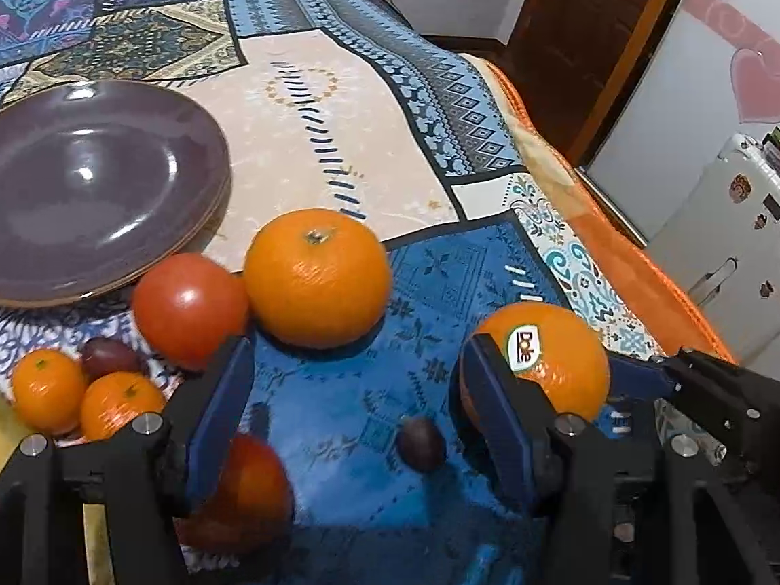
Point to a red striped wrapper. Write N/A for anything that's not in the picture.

N/A

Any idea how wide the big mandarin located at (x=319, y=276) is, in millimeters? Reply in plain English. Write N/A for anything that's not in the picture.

Just about 64mm.

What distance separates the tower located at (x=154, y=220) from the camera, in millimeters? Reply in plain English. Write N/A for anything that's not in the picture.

N/A

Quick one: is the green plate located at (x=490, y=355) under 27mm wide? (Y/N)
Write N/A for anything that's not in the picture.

N/A

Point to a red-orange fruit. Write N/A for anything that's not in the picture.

(x=251, y=490)

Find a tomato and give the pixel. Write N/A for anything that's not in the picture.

(x=190, y=307)

